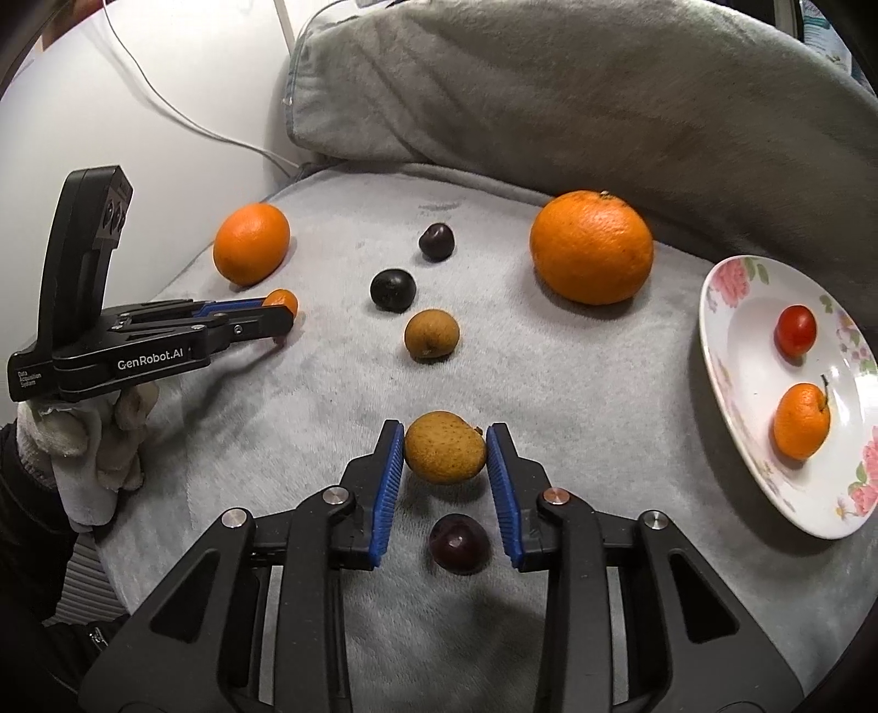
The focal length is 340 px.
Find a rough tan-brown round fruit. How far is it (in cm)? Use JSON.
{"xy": [446, 455], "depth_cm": 10.7}
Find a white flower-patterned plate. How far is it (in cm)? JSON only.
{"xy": [729, 394], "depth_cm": 10.5}
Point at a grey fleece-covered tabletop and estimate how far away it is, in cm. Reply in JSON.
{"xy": [577, 394], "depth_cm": 14.8}
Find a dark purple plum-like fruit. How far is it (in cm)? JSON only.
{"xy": [458, 543], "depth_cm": 10.1}
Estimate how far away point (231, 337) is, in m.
0.15
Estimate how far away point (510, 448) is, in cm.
10.1
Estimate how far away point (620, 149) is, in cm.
17.6
